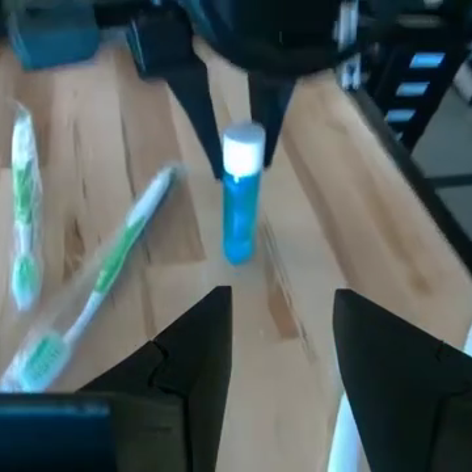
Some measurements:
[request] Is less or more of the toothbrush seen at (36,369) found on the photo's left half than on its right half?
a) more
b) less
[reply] a)
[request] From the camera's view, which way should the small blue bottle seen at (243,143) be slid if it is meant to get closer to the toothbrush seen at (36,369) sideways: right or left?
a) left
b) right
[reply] a)
